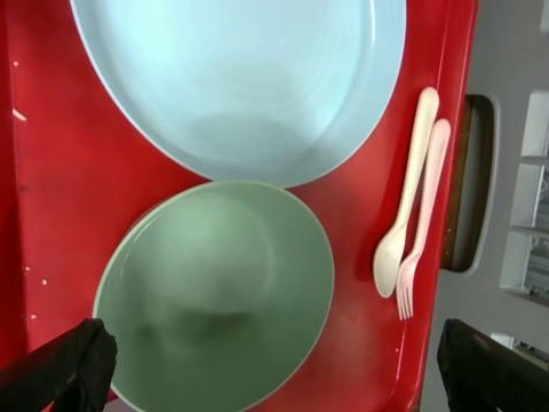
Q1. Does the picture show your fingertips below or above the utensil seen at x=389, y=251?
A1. Below

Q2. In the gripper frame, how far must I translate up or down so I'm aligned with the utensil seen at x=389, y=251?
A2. Down by 0.077 m

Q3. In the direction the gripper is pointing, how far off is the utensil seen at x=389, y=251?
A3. About 0.160 m

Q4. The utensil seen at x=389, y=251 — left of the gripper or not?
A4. No

